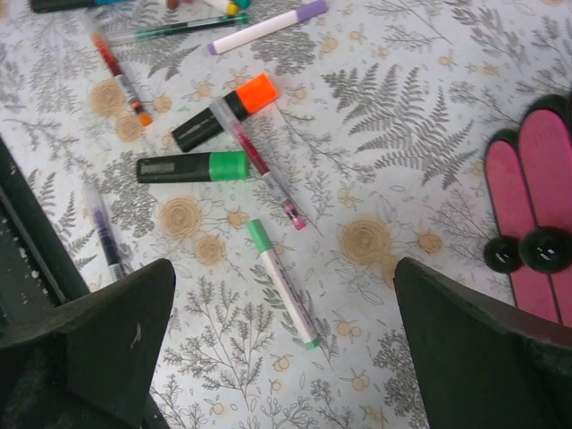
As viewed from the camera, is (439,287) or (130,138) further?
(130,138)

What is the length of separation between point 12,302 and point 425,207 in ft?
1.295

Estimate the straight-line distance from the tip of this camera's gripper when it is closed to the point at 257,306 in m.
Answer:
0.206

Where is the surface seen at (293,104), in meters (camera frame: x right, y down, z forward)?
(0.007, -0.105, 0.371)

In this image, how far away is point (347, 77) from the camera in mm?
370

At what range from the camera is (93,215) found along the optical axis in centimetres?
36.2

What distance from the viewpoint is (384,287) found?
0.337 m

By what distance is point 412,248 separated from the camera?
0.340 metres

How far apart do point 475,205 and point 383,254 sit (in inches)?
3.63

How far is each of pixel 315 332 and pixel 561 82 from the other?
0.319 meters

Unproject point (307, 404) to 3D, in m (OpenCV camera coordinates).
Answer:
(0.019, 0.162, 0.327)

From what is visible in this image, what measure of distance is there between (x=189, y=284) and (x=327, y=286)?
0.126 m

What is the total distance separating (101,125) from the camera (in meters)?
0.384

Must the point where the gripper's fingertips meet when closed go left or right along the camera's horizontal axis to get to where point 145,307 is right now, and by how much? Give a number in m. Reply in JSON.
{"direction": "left", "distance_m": 0.042}

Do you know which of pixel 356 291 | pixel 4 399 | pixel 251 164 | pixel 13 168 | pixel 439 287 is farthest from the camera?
pixel 13 168

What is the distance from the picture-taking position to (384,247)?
34.3cm

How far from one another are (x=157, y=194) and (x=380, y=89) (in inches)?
9.18

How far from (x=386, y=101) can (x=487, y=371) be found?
0.320 metres

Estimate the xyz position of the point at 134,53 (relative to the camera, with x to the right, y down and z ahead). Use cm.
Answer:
(-15.5, -16.5, 39.4)

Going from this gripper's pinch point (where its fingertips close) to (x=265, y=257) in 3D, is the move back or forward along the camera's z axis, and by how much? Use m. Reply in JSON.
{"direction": "forward", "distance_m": 0.190}

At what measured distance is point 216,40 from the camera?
0.374 m

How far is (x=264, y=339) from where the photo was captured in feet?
1.112

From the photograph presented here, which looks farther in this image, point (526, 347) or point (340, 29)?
point (340, 29)

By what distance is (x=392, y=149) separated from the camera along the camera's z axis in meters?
0.356

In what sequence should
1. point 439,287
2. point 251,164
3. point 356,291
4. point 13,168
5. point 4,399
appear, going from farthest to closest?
point 13,168, point 251,164, point 356,291, point 439,287, point 4,399

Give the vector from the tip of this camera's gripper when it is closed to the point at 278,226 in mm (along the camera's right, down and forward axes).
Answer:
(-6, -9, 204)

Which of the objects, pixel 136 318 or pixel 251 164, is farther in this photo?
pixel 251 164
